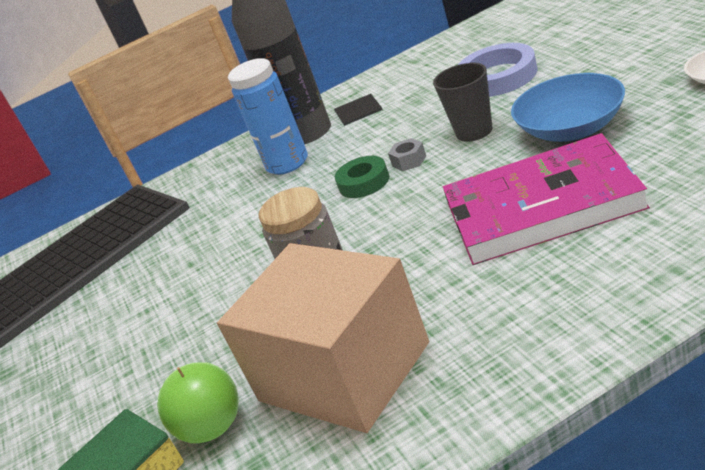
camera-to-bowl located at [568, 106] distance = 100.9 cm.
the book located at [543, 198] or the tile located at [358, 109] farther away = The tile.
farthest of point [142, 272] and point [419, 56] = Point [419, 56].
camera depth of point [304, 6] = 475.2 cm.
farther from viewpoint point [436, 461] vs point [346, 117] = Point [346, 117].
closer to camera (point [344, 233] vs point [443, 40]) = Point [344, 233].
